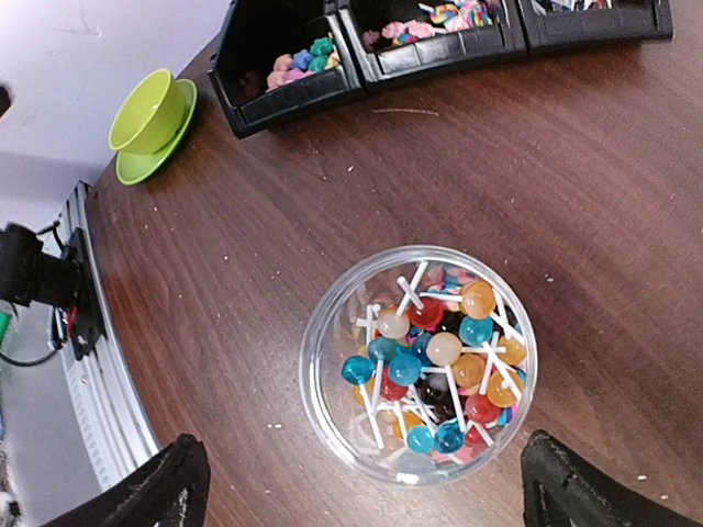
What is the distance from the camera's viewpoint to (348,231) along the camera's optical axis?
25.8cm

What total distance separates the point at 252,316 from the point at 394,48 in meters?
0.223

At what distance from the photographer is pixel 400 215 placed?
0.806ft

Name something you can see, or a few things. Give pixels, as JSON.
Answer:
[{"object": "clear jar", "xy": [420, 363]}]

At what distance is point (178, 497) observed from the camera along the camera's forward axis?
77 mm

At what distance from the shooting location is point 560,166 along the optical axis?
210mm

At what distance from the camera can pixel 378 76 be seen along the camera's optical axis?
0.244 metres

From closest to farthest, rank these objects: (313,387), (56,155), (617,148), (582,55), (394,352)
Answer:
(313,387) → (394,352) → (617,148) → (582,55) → (56,155)

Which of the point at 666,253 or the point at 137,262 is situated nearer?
the point at 666,253

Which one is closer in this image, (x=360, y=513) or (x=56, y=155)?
(x=360, y=513)

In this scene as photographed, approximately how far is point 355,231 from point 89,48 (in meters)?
0.479

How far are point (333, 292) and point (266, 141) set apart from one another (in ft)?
0.744

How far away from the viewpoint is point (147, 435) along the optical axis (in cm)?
28.2

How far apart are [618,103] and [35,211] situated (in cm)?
78.9

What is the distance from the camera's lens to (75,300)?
0.372 metres

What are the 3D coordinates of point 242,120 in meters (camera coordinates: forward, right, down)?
(0.286, -0.096, -0.117)

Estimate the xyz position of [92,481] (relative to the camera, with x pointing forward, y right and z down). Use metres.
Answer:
(0.298, -0.302, 0.252)

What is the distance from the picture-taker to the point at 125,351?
1.068ft
